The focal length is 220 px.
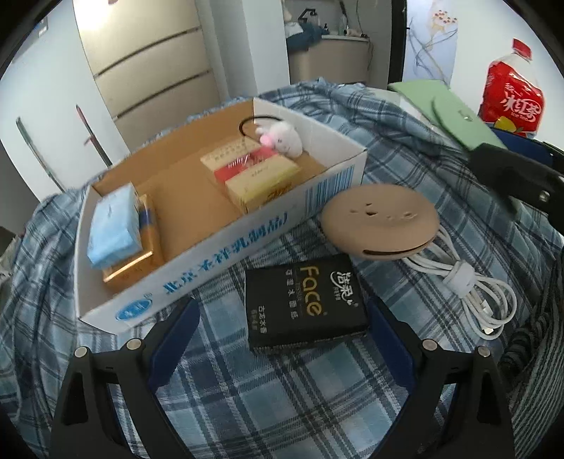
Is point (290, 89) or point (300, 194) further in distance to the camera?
point (290, 89)

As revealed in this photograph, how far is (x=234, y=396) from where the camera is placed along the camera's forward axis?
3.88 inches

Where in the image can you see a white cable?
(469, 293)

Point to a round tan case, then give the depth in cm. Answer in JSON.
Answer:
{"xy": [381, 222], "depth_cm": 11.2}

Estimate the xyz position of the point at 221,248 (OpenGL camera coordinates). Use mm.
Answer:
(-36, -6, -124)

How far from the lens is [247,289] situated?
4.58 inches

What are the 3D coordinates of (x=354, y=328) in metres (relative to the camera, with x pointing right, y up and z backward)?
(0.037, -0.045, -0.098)

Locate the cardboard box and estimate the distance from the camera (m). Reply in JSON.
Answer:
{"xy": [225, 247], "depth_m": 0.126}

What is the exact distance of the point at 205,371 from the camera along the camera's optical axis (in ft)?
0.35

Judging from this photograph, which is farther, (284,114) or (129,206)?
(284,114)

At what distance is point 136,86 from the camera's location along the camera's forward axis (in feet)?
1.97

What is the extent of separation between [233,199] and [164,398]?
156 millimetres

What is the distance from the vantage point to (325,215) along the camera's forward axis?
134mm

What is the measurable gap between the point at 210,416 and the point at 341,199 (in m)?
0.16

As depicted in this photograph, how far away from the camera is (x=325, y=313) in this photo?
0.339ft

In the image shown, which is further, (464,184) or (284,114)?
(284,114)

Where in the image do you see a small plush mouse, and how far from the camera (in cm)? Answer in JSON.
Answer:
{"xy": [282, 138], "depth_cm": 18.6}

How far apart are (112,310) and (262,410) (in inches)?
4.21

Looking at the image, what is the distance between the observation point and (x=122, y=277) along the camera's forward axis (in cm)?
12.9

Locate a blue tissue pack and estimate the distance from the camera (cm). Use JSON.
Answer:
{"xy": [112, 226], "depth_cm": 11.8}

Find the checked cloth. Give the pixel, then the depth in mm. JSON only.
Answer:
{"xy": [246, 388], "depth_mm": 101}

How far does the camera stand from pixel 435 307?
114 mm

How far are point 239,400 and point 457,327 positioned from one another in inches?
5.80
